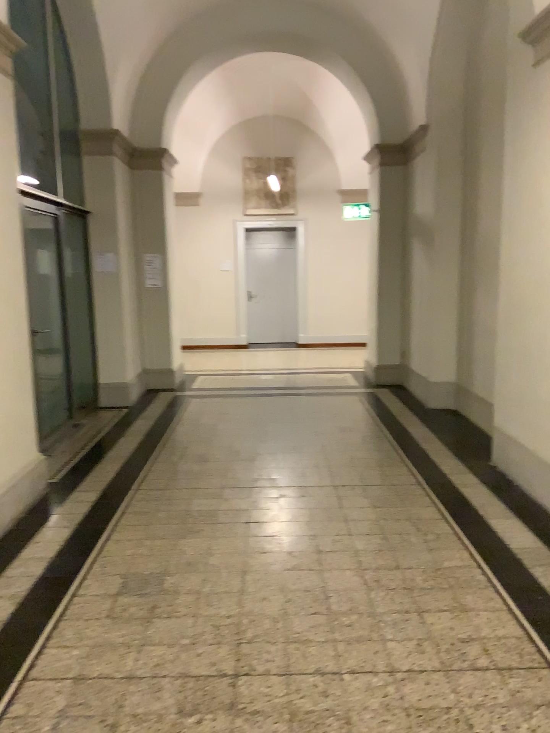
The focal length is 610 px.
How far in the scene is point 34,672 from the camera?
7.75 feet

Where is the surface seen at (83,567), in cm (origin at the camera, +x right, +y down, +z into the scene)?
(-99, 108, 315)

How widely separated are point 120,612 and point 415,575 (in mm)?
1435

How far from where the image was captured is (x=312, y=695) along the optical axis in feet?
7.24

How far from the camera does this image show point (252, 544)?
3414 mm

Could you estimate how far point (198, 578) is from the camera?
305 centimetres

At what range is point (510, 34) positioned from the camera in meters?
4.32

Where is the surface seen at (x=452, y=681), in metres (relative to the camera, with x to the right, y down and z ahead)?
(0.67, 1.21, 2.27)

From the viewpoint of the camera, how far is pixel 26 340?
152 inches

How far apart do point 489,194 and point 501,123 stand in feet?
1.67

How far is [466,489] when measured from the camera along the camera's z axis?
4125mm

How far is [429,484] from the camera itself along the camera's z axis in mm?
4285

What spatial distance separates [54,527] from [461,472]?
9.26 ft

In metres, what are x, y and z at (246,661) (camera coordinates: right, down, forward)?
(-0.11, 1.20, 2.41)

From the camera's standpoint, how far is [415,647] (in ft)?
8.13

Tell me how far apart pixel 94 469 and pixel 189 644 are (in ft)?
8.10

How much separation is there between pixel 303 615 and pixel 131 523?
55.5 inches

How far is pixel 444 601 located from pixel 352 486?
1.48 m
